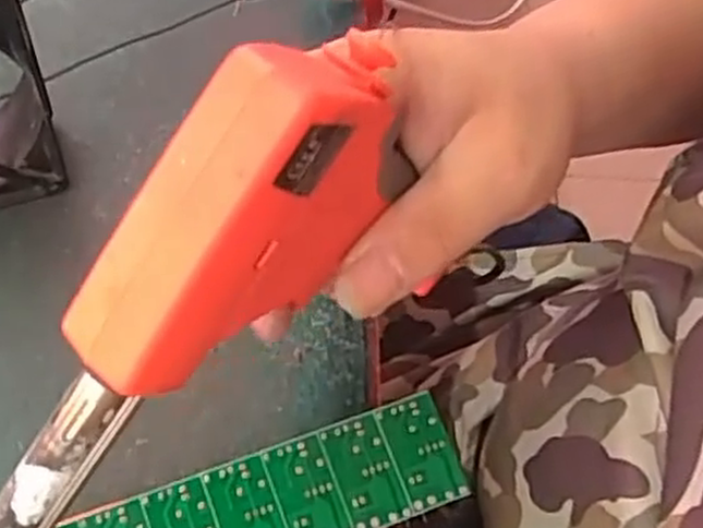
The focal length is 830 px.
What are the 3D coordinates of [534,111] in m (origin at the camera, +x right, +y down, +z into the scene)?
(0.050, -0.042, 0.241)

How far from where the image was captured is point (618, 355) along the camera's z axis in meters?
0.327

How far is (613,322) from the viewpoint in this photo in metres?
0.347

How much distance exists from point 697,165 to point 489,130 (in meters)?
0.093

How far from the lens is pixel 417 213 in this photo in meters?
0.227

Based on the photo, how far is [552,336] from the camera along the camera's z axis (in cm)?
37.7

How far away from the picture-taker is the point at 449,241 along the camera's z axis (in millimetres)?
231

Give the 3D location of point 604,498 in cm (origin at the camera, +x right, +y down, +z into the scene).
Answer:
(8.4, 7.9, 29.7)

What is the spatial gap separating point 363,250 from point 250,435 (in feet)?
0.339

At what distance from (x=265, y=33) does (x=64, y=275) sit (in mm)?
149

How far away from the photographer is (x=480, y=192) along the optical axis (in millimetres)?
232

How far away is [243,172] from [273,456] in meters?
0.130

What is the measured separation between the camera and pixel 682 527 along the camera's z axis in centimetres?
23.0

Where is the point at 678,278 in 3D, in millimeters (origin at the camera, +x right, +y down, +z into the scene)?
(108, 5, 297)

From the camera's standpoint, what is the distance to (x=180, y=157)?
7.04 inches

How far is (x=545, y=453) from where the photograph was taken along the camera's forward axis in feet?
1.074
